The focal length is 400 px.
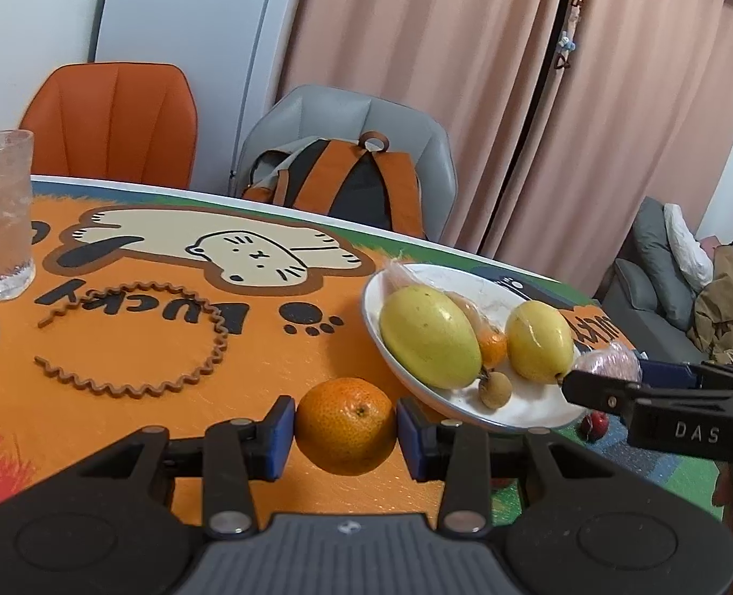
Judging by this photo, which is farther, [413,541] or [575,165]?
[575,165]

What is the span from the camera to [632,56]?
1.273m

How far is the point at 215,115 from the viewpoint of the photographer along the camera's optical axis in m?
0.953

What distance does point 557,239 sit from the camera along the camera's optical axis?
1.778 metres

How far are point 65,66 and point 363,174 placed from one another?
0.837 m

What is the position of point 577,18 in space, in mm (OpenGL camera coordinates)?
(907, 1183, -1202)

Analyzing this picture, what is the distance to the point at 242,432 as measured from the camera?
4.00 inches

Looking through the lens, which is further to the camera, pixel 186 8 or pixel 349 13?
pixel 349 13

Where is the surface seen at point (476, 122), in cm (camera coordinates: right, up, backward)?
(45.4, 71.5, -148.7)

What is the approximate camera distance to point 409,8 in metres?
1.216

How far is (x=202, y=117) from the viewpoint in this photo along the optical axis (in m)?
0.946

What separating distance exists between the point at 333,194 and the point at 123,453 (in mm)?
700

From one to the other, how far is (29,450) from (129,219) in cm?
30.8

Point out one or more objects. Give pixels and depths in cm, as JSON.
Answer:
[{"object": "red lychee", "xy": [594, 425], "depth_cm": 28.6}, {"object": "brown wavy hairband", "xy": [137, 344], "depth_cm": 24.5}, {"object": "white bowl", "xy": [524, 414], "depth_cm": 28.5}]

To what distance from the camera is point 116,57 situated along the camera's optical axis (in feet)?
2.622

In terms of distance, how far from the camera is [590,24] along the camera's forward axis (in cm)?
120.3

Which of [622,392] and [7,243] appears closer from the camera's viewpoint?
[622,392]

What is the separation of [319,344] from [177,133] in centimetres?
82.1
